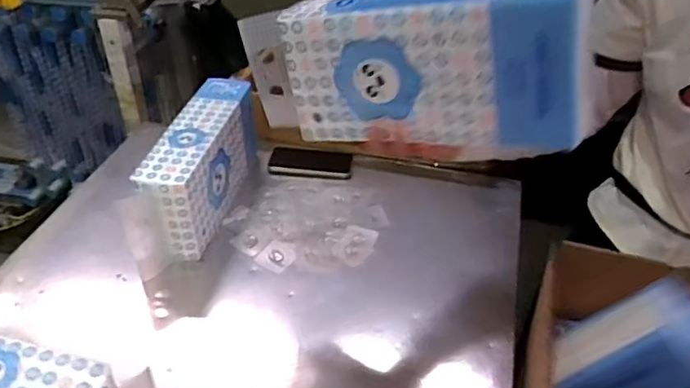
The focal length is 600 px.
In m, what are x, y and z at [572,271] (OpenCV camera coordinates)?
(0.304, 0.104, 0.826)

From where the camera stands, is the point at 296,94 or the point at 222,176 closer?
the point at 296,94

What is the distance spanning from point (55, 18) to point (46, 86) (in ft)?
0.862

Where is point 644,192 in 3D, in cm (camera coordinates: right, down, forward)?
(40.2, -0.2, 83.0)

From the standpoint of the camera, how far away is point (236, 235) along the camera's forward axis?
3.367ft

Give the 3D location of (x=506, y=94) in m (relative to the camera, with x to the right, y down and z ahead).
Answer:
(0.167, -0.103, 0.632)

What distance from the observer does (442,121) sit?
2.201 ft

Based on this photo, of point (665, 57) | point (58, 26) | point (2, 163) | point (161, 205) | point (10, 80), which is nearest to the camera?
point (665, 57)

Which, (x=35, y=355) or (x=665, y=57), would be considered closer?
(x=35, y=355)

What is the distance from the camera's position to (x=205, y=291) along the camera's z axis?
981mm

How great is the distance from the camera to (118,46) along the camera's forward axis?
1444 millimetres

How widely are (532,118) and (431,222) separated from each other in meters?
0.465

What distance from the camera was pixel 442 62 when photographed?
631 mm

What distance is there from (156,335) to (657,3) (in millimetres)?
863

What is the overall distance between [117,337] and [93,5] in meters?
0.899

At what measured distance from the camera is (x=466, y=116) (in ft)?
2.167

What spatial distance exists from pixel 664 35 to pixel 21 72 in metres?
1.636

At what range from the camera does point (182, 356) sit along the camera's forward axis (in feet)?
3.247

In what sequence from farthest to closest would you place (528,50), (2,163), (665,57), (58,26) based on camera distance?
(2,163) > (58,26) > (665,57) > (528,50)

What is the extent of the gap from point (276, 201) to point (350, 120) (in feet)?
1.287

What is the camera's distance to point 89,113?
171.3 cm

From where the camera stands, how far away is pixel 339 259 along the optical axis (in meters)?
0.955

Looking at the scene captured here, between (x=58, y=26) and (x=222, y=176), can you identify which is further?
(x=58, y=26)
